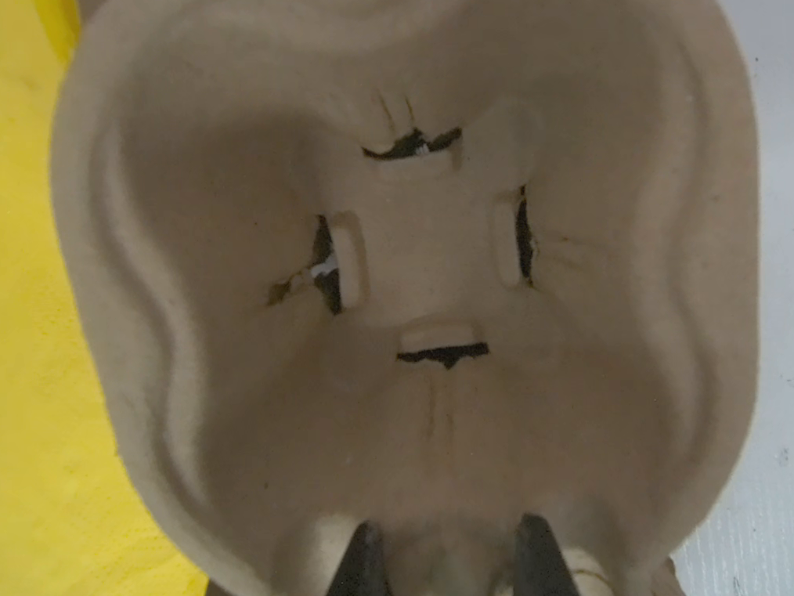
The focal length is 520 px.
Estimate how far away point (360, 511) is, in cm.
9.3
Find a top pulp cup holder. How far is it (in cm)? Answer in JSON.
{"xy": [428, 254], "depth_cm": 14.3}
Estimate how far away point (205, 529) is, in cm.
8.5
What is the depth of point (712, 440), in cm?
8.4
